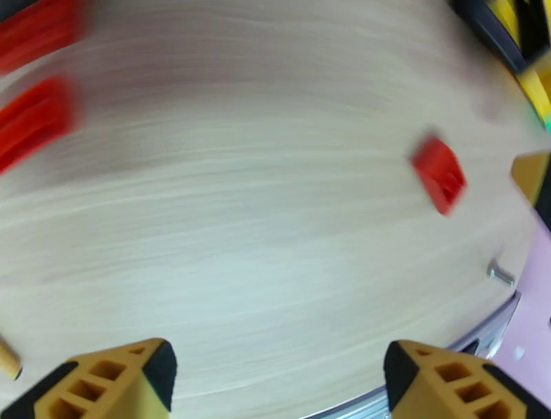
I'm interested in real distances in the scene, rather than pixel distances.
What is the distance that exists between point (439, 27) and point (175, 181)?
9.42 inches

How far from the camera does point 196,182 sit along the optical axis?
15.4cm

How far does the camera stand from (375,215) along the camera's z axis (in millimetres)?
206

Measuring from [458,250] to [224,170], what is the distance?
0.26 metres

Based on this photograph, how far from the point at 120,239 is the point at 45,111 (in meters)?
0.09

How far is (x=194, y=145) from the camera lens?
14.7cm

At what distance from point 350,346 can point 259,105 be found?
227 millimetres

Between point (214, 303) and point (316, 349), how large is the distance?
0.11 metres

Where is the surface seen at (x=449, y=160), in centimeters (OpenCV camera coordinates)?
(13.3, -4.3, 19.1)

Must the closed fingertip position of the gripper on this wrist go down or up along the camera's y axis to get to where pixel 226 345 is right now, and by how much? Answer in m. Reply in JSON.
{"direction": "down", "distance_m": 0.049}

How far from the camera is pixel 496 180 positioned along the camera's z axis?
10.32 inches

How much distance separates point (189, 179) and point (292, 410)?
265 mm

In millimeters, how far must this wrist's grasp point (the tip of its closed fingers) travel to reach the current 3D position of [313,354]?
167

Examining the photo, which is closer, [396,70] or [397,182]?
[396,70]

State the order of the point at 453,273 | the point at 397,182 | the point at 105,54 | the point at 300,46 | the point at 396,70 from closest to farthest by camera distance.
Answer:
the point at 105,54
the point at 300,46
the point at 396,70
the point at 397,182
the point at 453,273

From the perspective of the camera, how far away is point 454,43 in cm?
18.2

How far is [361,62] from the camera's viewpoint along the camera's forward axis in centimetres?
16.2

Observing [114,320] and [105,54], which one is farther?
[114,320]

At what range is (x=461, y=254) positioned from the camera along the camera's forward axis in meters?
0.27

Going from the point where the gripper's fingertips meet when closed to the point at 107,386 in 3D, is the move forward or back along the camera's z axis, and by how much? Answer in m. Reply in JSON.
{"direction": "back", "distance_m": 0.035}

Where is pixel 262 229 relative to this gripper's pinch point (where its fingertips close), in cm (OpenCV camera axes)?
(-1.2, -4.0, 8.7)

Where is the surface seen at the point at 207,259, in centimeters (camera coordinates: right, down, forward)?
(-4.2, 2.6, 17.2)

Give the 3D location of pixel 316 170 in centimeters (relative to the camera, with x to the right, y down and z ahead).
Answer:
(2.4, -2.8, 17.7)

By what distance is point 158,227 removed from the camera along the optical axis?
0.507 ft

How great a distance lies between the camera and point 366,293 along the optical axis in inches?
9.09

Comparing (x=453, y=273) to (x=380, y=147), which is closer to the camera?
(x=380, y=147)

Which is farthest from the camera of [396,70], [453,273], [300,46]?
[453,273]
